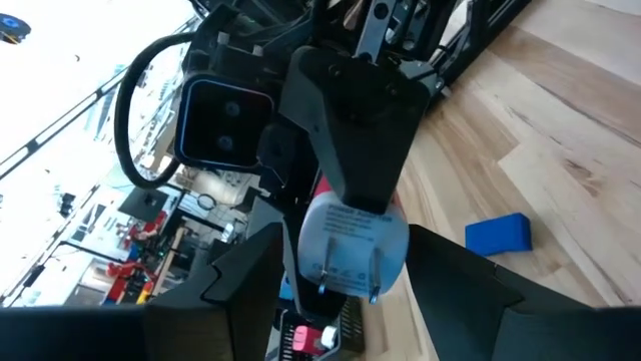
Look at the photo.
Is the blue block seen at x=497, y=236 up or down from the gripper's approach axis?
down

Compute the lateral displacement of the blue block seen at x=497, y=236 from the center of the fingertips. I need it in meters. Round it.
0.16 right

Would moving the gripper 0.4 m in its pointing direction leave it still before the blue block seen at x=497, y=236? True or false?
False.

